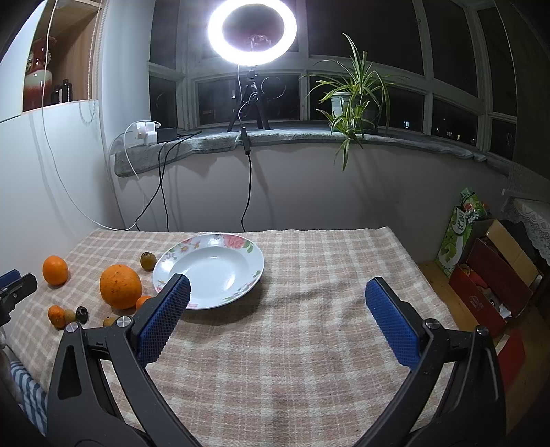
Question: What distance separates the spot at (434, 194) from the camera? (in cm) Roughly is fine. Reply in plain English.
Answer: The distance between the lens and the spot at (434, 194) is 54 centimetres.

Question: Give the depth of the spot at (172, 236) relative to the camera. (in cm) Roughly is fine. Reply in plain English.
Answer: Along the camera's viewing axis, the spot at (172, 236) is 44 centimetres out.

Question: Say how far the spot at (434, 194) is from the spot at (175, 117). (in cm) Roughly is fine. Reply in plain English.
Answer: As the crow flies, the spot at (434, 194) to the spot at (175, 117) is 136 centimetres.

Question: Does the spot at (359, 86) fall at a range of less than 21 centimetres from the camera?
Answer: Nope

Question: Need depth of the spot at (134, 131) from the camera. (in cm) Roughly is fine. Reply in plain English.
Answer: The depth of the spot at (134, 131) is 50 centimetres.

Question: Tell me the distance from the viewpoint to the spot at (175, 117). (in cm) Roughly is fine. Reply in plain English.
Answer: From the lens, the spot at (175, 117) is about 108 centimetres away.

